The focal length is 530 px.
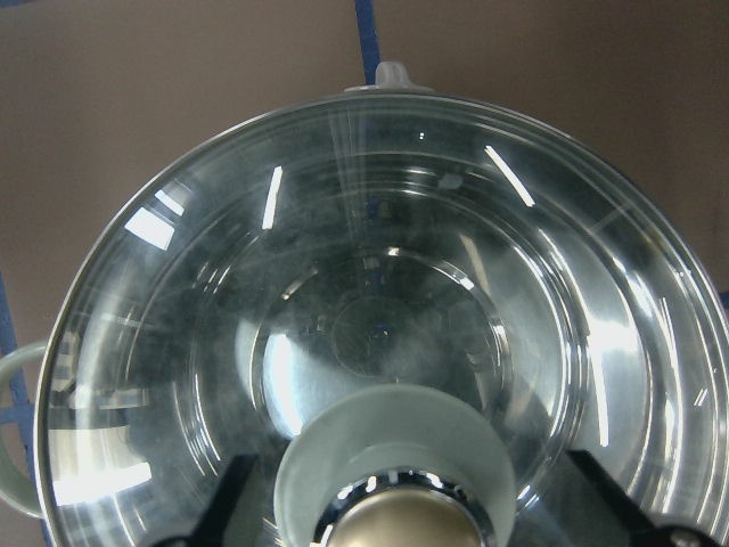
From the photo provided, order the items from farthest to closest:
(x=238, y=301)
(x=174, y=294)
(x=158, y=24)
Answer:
1. (x=158, y=24)
2. (x=238, y=301)
3. (x=174, y=294)

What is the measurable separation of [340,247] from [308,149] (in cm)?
6.9

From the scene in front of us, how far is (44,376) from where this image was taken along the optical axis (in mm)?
176

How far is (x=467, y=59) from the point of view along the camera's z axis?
0.979 ft

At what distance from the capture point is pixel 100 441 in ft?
0.622

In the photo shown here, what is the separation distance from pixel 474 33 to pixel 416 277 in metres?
0.146

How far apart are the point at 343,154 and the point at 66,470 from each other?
14.8 centimetres

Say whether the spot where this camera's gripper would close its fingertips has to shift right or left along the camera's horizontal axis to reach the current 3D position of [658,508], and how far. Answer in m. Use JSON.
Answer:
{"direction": "right", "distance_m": 0.094}

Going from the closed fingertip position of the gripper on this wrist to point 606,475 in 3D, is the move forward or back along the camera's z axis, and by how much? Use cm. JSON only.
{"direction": "back", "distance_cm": 3.0}

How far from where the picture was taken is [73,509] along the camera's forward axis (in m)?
0.182

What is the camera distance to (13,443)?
0.319 meters

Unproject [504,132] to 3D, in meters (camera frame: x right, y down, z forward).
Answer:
(0.045, -0.047, 0.181)

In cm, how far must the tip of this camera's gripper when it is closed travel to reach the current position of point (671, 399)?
10.3

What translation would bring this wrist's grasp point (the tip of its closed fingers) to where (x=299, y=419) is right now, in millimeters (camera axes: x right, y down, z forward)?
(-49, 18, 115)

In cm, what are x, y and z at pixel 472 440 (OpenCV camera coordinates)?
(2.8, 4.7, 14.4)

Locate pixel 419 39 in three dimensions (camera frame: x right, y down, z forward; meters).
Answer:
(0.027, -0.130, 0.297)

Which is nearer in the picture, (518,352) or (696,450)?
(696,450)

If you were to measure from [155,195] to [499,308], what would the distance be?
0.165 meters

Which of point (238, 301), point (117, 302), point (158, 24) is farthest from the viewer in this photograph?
point (158, 24)

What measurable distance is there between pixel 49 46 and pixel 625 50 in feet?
1.074

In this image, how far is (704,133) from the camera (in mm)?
303

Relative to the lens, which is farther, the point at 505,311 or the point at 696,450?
the point at 505,311

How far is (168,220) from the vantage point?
182 mm

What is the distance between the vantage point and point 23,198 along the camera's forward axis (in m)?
0.304

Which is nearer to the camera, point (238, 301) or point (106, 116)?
point (238, 301)

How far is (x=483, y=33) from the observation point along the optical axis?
297 millimetres

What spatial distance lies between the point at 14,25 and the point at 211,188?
0.704ft
